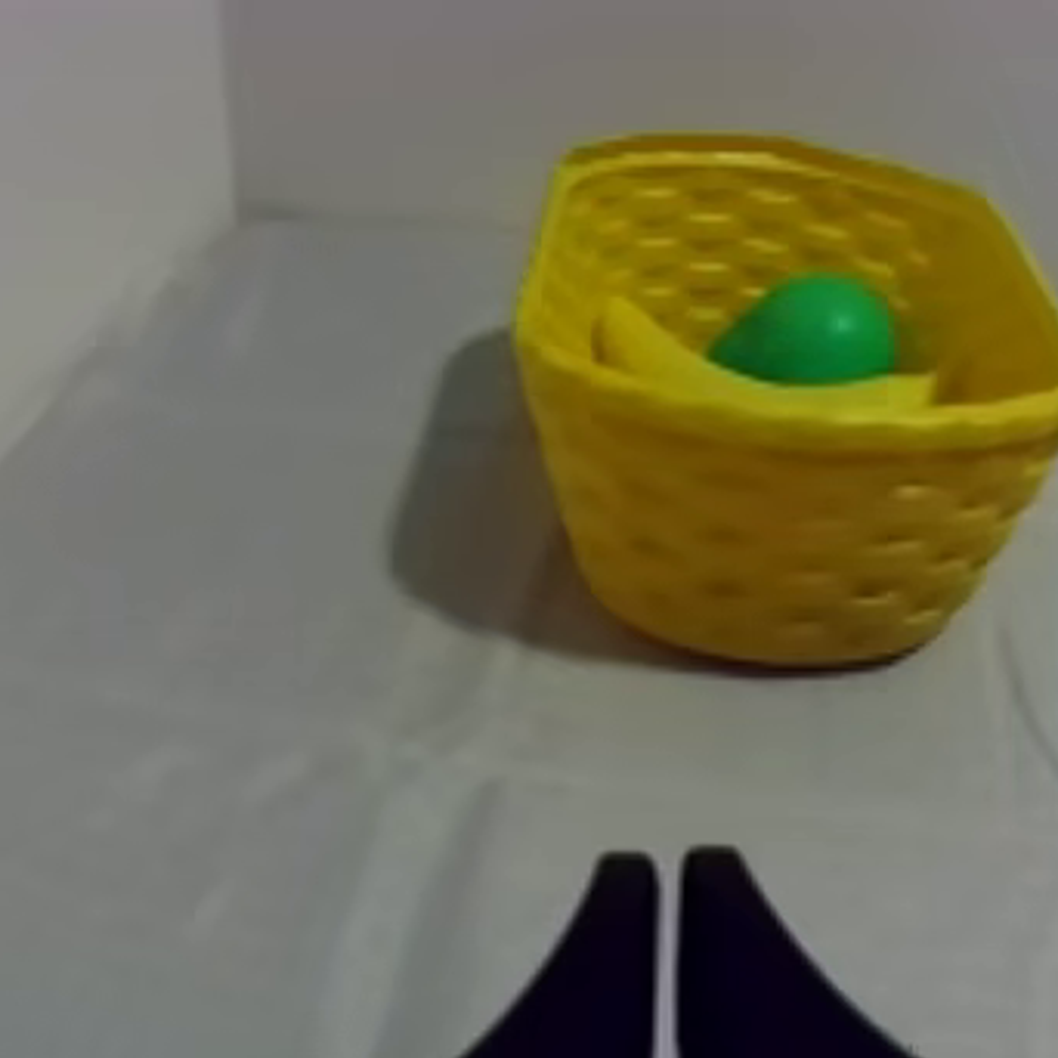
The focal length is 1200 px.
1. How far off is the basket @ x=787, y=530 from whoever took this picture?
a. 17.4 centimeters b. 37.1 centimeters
b
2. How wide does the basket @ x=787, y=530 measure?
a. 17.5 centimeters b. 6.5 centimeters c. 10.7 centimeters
a
